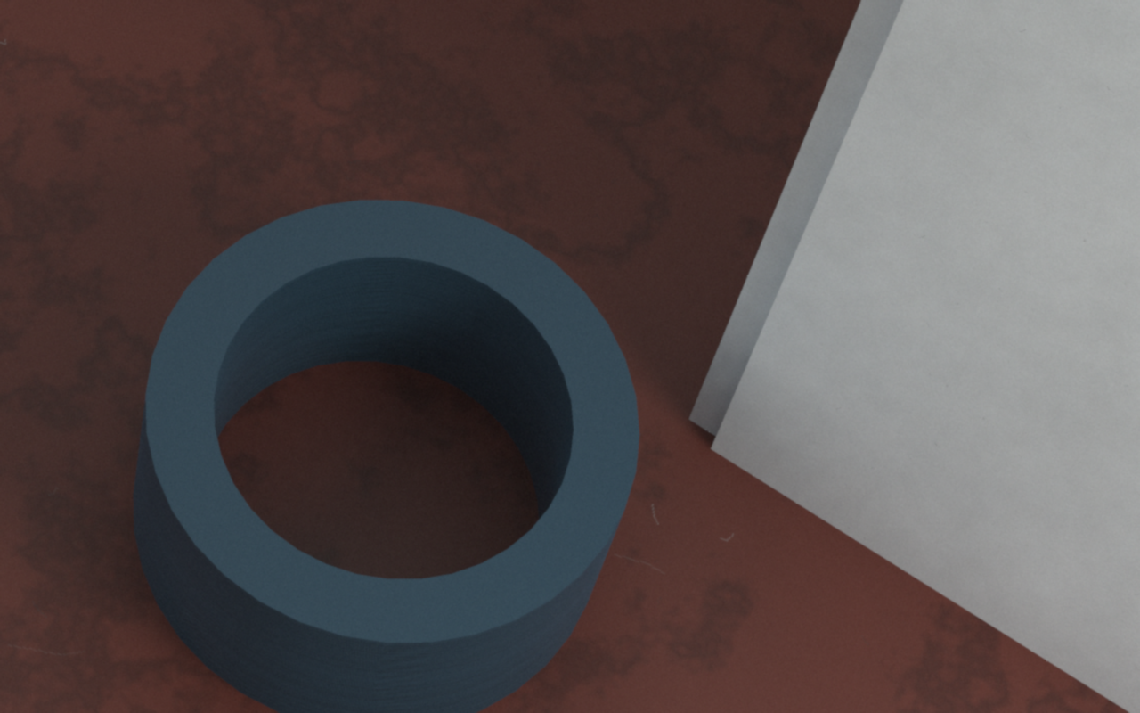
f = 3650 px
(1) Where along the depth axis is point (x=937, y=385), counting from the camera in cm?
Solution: 76 cm
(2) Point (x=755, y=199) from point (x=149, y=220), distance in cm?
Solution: 14 cm
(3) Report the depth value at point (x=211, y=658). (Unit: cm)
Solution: 78 cm
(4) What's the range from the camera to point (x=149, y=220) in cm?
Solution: 83 cm
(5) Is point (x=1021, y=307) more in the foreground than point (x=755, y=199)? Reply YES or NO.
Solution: YES
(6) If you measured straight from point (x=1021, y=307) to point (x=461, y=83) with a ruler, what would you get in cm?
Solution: 19 cm
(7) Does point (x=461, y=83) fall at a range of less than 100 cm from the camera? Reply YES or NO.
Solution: YES
